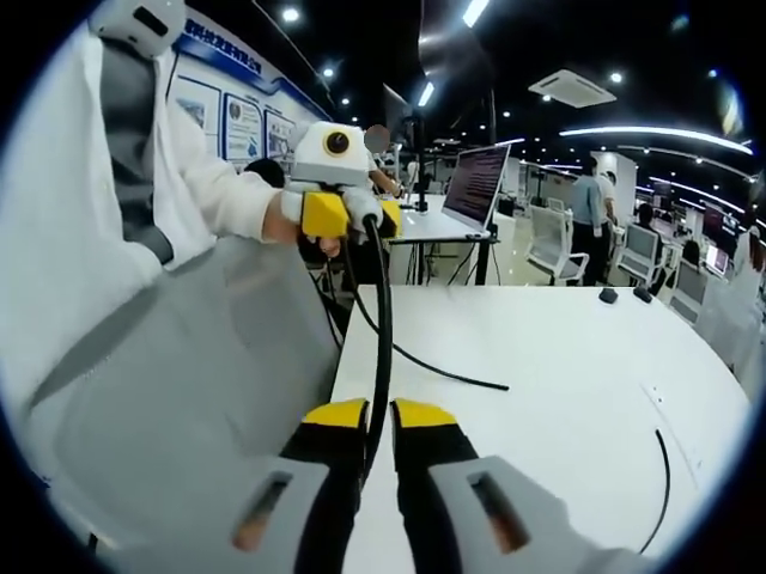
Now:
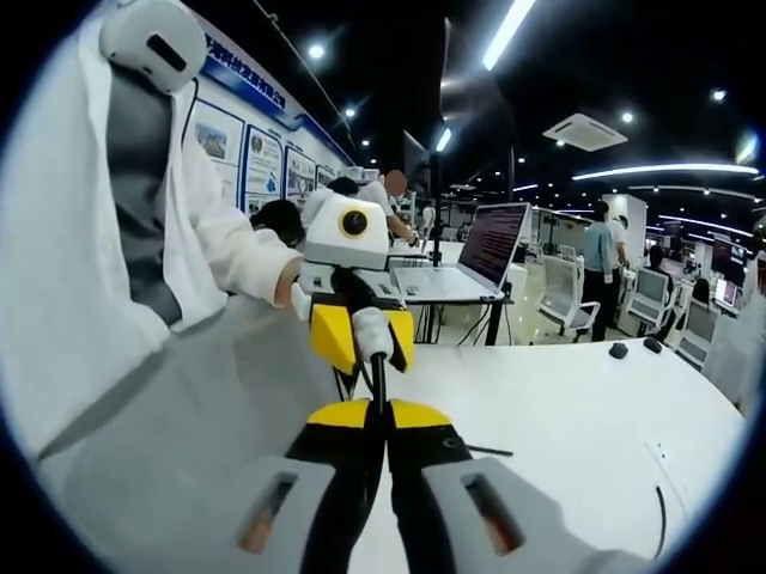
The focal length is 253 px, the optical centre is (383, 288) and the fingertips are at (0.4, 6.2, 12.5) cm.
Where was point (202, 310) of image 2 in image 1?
[193, 248]
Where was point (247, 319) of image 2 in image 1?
[237, 258]
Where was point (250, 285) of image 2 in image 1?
[238, 224]
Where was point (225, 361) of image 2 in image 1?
[217, 298]
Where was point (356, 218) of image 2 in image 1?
[339, 138]
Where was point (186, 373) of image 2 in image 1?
[178, 310]
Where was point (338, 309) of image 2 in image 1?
[330, 195]
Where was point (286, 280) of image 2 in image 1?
[273, 210]
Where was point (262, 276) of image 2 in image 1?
[250, 214]
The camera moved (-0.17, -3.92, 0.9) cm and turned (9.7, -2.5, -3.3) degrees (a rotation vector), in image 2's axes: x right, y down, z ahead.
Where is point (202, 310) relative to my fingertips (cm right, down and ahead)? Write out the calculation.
In image 1: (193, 248)
Lens distortion: too large to triangulate
Estimated depth ≈ 21.3 cm
Right of the camera ≈ -18.8 cm
Down from the camera ≈ 2.3 cm
Offset = (right, down, depth) − fingertips = (-18.8, 2.3, 21.3) − (0.4, 6.2, 12.5) = (-19.2, -3.9, 8.8) cm
Would the fingertips close on that exact spot? no
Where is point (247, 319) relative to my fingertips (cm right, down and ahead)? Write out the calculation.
In image 1: (237, 258)
Lens distortion: too large to triangulate
Estimated depth ≈ 28.2 cm
Right of the camera ≈ -17.1 cm
Down from the camera ≈ 4.0 cm
Offset = (right, down, depth) − fingertips = (-17.1, 4.0, 28.2) − (0.4, 6.2, 12.5) = (-17.5, -2.2, 15.7) cm
Would the fingertips close on that exact spot? no
